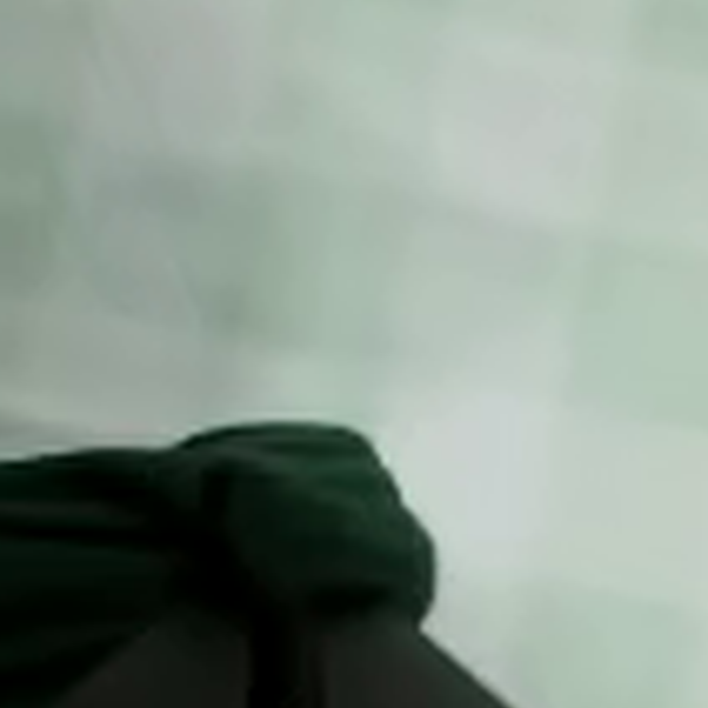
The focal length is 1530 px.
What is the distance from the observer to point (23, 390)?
34.1 cm

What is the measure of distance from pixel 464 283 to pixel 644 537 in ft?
0.23

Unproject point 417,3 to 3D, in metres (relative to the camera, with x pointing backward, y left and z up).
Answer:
(-0.347, -0.014, 0.080)

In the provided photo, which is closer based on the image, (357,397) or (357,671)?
(357,671)

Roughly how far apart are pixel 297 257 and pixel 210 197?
0.95 inches

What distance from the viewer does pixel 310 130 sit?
347 millimetres

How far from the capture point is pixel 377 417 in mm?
351

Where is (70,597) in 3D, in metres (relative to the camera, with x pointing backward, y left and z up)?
(-0.335, 0.062, -0.054)

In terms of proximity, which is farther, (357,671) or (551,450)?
(551,450)

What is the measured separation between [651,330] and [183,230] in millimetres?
110

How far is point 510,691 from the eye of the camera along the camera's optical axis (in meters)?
0.36

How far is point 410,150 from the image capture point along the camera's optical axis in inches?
13.77

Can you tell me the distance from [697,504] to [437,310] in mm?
75

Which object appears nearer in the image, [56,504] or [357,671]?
[357,671]

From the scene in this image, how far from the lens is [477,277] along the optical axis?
353 mm

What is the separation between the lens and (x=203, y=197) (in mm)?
345

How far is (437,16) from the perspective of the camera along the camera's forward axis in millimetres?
348

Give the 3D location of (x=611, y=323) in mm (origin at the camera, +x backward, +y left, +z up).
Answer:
(-357, -59, 7)

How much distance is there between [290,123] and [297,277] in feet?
0.12

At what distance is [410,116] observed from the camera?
13.75 inches

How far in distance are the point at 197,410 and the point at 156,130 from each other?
6.4 centimetres
